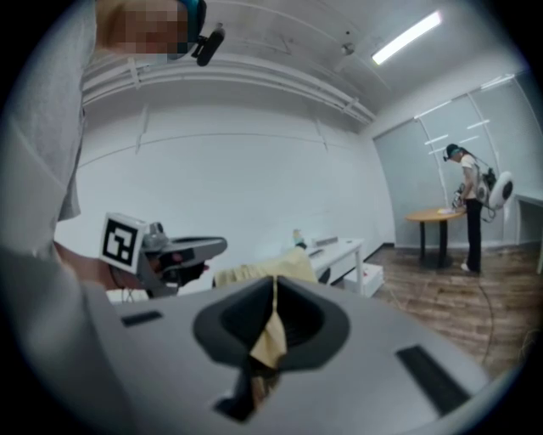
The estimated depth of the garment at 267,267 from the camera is 0.29m.
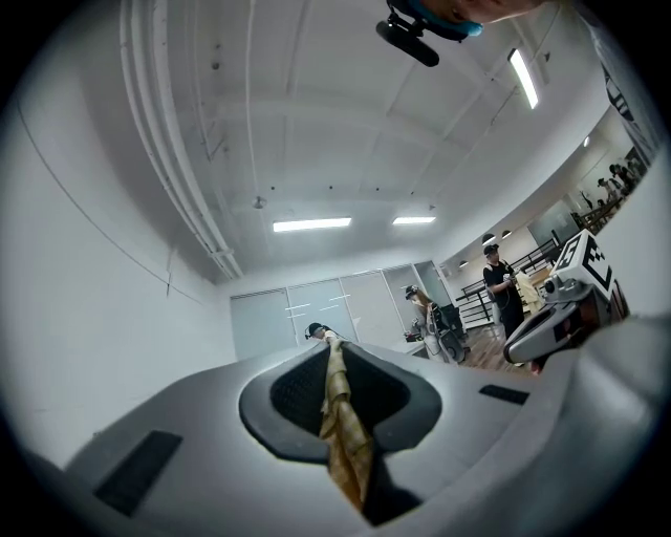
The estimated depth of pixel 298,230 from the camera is 3.59m.
